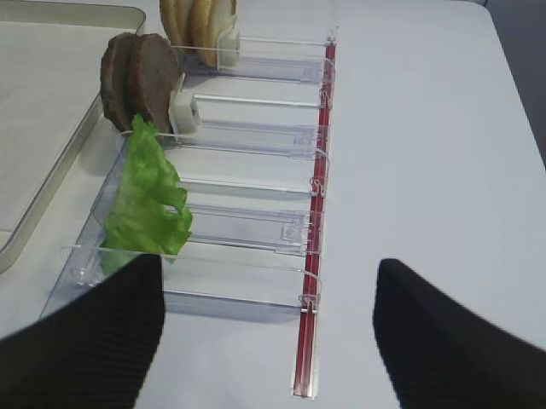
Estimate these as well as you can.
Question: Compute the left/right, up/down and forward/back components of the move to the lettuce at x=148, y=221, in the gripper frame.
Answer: Left by 3.4 in, down by 2.2 in and forward by 6.1 in.

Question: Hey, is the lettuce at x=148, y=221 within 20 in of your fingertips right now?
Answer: Yes.

